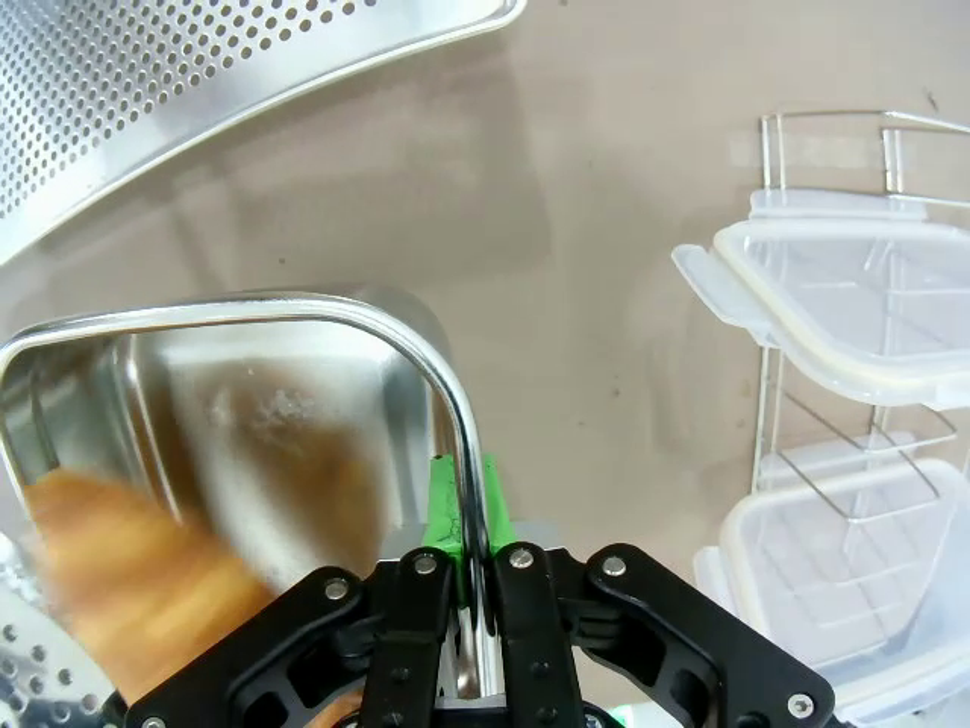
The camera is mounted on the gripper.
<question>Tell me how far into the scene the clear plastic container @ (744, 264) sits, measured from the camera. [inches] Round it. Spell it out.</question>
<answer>Eight inches</answer>
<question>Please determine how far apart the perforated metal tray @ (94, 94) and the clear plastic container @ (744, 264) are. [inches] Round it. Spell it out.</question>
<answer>Fourteen inches</answer>
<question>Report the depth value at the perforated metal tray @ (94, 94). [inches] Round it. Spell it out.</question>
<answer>Nine inches</answer>
